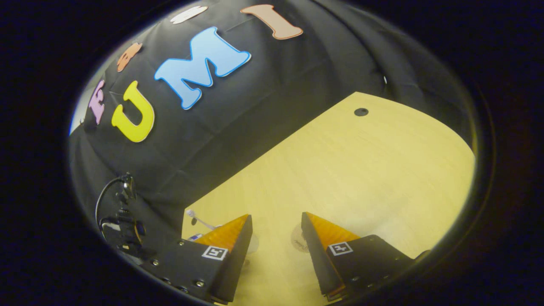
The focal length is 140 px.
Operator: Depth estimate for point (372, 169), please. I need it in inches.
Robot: 10.2in, roughly.
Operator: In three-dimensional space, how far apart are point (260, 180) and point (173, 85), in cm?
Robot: Looks like 57.0cm.
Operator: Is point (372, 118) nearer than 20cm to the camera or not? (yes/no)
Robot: No
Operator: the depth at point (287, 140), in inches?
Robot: 22.5in or so.
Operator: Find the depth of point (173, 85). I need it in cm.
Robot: Maybe 37.4cm.
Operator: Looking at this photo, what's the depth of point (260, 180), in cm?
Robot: Somewhere near 47.7cm.
